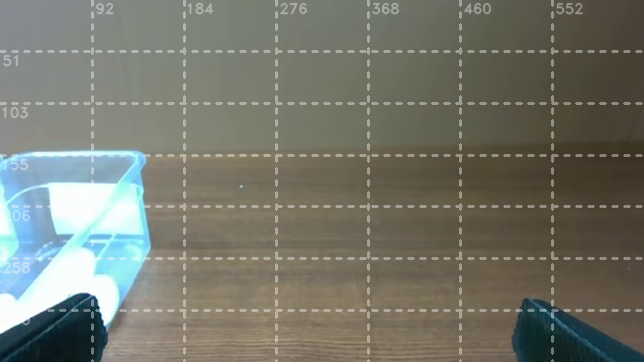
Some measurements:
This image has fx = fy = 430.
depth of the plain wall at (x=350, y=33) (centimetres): 55
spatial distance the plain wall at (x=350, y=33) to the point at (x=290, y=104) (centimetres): 13
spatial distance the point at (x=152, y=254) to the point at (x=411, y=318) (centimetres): 25
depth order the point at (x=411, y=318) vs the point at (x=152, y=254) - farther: point at (x=152, y=254)
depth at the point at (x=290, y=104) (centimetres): 60
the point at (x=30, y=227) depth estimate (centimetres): 42
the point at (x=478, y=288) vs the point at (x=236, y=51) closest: point at (x=478, y=288)
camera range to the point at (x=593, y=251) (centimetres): 42
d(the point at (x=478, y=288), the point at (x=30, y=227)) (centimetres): 43
